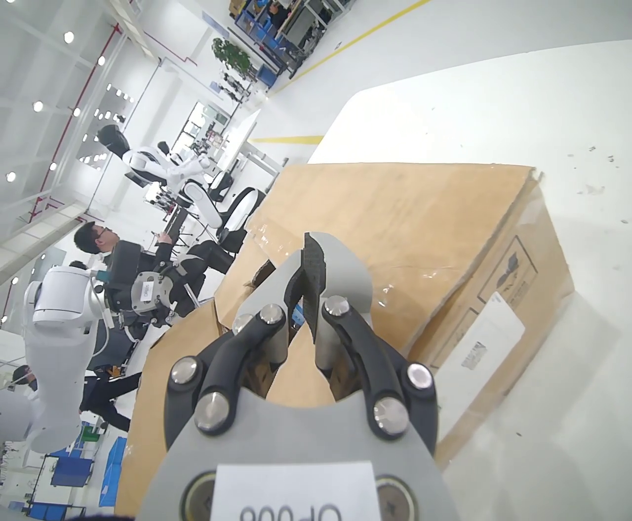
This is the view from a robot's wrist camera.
| 3D dist pixel 471,22 to pixel 419,25 | 60 centimetres |
| pixel 390,452 → pixel 106,69 length | 801 centimetres |
| pixel 471,22/pixel 53,127 closer to camera | Pixel 471,22 |
